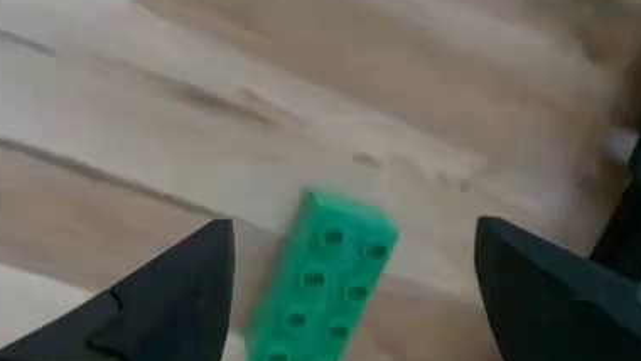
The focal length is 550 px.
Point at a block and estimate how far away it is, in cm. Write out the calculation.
Pixel: (341, 240)
Edges: (277, 271), (362, 308)
Span in pixels = √((362 - 277)² + (308 - 271)²) = 93 px
Actual span ≈ 3.3 cm
Depth = focal length × actual span / span in pixels = 550 × 3.3 / 93 = 19.5 cm
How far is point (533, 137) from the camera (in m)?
0.206
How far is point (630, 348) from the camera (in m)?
0.062
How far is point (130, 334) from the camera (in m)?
0.062
